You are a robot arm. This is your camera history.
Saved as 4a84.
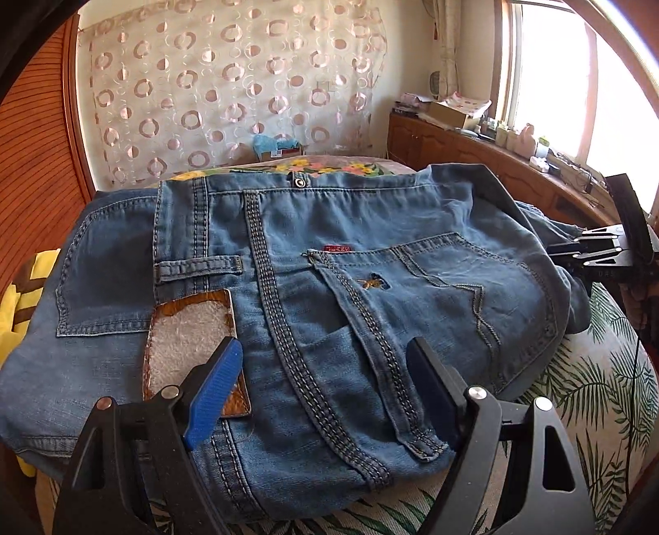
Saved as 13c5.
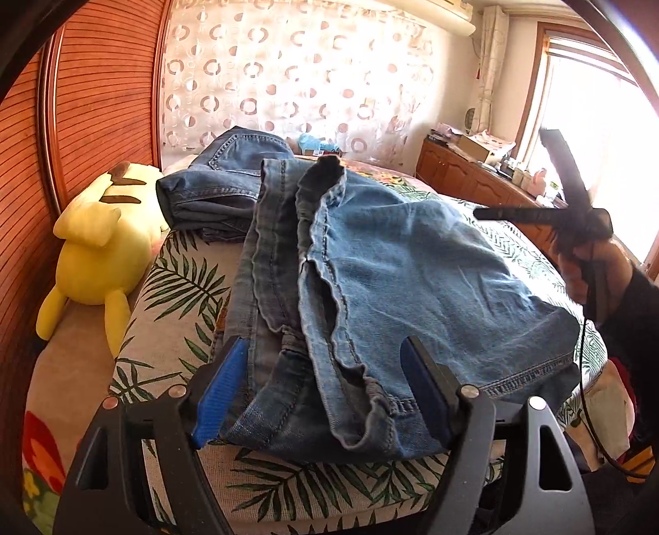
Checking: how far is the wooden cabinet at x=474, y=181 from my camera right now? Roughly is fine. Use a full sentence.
Seen from the camera, the wooden cabinet at x=474, y=181 lies at a depth of 1.50 m.

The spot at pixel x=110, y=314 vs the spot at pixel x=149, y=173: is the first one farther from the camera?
no

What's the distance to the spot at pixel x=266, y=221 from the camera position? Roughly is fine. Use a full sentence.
The z-distance from the camera to the spot at pixel x=266, y=221 is 0.16 m.

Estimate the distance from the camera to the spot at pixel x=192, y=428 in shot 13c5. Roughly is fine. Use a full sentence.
The spot at pixel x=192, y=428 in shot 13c5 is at a depth of 0.05 m.

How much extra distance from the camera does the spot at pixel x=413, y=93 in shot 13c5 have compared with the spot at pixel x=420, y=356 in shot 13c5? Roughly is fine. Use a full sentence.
Subtracting the depth of the spot at pixel x=420, y=356 in shot 13c5 from that of the spot at pixel x=413, y=93 in shot 13c5 gives 1.56 m.

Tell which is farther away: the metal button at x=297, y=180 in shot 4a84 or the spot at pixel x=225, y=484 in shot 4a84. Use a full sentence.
Of the metal button at x=297, y=180 in shot 4a84 and the spot at pixel x=225, y=484 in shot 4a84, the more distant from the viewpoint is the metal button at x=297, y=180 in shot 4a84.

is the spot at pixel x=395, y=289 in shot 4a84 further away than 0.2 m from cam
no

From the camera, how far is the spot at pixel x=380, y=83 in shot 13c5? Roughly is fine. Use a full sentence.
The z-distance from the camera to the spot at pixel x=380, y=83 in shot 13c5 is 1.58 m.

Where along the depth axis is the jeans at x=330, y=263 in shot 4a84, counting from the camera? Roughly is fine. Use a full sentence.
Relative to the camera, the jeans at x=330, y=263 in shot 4a84 sits at a depth of 0.16 m.

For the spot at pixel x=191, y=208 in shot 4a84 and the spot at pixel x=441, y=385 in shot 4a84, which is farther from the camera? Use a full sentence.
Of the spot at pixel x=191, y=208 in shot 4a84 and the spot at pixel x=441, y=385 in shot 4a84, the one sitting further away is the spot at pixel x=191, y=208 in shot 4a84.

